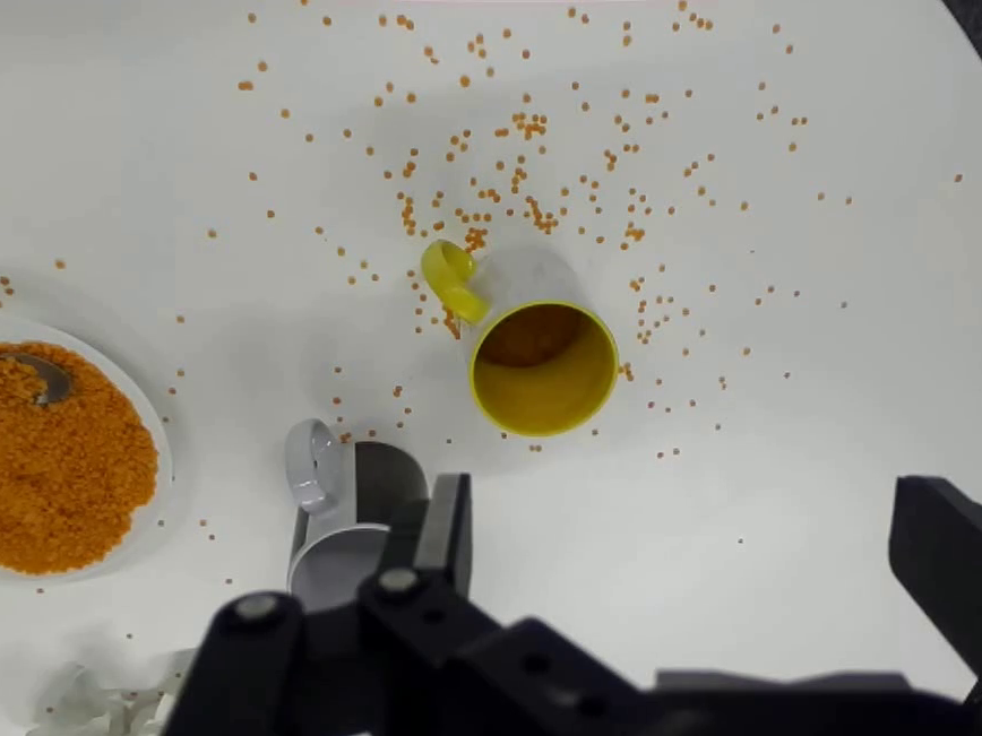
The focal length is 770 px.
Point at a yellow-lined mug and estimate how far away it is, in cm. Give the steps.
Position in the image: (540, 346)
Endpoints: (496, 252), (569, 430)
Apparent span = √((569 - 496)² + (430 - 252)²) = 192 px
Physical span ≈ 11.8 cm
Depth = focal length × physical span / apparent span = 770 × 11.8 / 192 = 47.3 cm
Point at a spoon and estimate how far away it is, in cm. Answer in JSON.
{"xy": [46, 369], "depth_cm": 45.0}
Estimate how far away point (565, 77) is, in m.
0.44
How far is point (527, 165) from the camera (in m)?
0.46
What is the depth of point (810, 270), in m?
0.53
